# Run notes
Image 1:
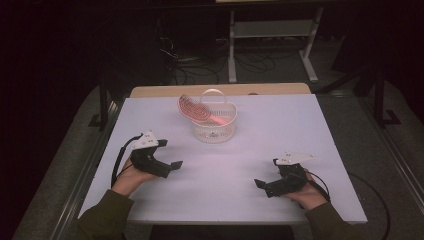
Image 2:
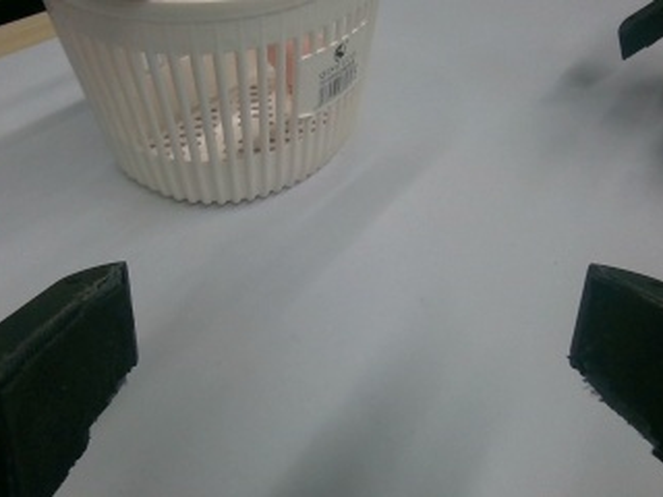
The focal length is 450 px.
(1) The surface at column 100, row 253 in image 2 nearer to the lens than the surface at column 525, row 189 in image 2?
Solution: yep
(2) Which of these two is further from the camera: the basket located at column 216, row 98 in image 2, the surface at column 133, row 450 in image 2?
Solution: The more distant is the basket located at column 216, row 98 in image 2.
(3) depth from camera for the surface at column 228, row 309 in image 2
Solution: The surface at column 228, row 309 in image 2 sits about 19.3 centimeters away.
